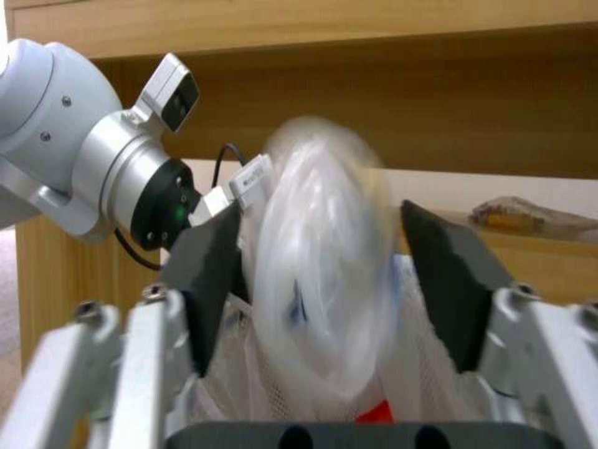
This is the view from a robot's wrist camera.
Between the surface at <102, 105> and the surface at <516, 28>, the one that lies farther from the camera is the surface at <516, 28>.
As the crow flies, the surface at <372, 130> to the surface at <538, 241> is 36.9 cm.
From the viewpoint of this photo, the surface at <230, 41> is 43.5 cm away.
Given the surface at <461, 22> and the surface at <200, 49>, the farther one from the lens is the surface at <200, 49>.
